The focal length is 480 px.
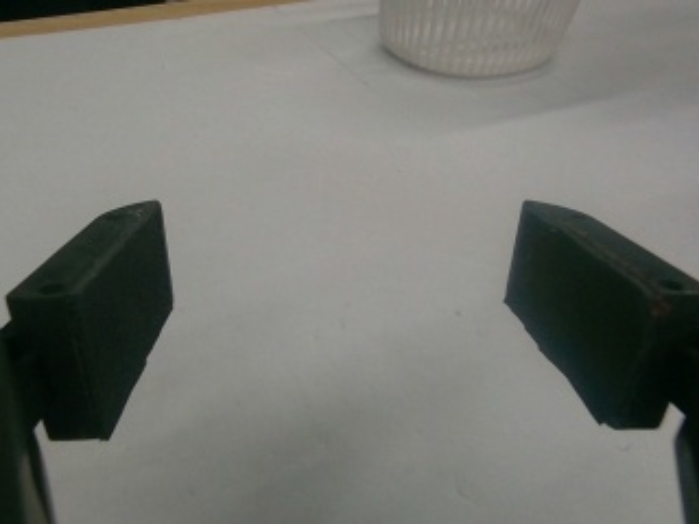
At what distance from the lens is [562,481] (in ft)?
0.447

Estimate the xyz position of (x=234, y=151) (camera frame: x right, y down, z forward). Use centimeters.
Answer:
(-5.8, -5.6, 23.6)

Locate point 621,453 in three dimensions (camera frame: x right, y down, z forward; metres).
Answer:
(0.080, 0.056, 0.144)

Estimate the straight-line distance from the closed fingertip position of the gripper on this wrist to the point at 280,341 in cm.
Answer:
6.5

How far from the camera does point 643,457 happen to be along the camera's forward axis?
14.3cm

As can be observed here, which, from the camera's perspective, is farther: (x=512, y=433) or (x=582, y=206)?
(x=582, y=206)

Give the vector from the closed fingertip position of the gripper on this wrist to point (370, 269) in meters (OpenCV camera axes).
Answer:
(0.010, 0.008, 0.079)

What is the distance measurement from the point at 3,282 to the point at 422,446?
15.8 cm

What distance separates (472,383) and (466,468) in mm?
28

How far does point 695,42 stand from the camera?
1.274 ft

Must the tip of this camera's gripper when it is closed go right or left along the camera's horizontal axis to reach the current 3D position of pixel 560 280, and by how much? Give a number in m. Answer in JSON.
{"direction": "right", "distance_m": 0.042}

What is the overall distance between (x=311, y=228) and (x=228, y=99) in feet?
0.399

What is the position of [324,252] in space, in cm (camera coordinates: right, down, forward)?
(-1.0, -0.4, 19.2)

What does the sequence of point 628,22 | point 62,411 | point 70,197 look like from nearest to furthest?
point 62,411, point 70,197, point 628,22

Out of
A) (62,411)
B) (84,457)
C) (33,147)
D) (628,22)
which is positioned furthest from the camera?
(628,22)

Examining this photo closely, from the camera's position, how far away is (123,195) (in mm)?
206

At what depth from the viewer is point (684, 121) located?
0.959 ft

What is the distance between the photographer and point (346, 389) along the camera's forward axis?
5.90 inches

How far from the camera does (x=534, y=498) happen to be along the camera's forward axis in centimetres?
13.2

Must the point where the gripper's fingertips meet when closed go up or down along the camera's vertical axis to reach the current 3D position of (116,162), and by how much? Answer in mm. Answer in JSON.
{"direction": "up", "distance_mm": 44}

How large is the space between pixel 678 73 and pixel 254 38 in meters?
0.299

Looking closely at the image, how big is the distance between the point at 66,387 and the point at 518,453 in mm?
122

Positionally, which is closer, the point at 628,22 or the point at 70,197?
the point at 70,197

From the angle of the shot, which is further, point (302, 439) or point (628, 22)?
point (628, 22)

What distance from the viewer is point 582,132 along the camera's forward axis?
0.275 meters

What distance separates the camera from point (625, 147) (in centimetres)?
26.6

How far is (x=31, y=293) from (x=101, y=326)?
11 millimetres
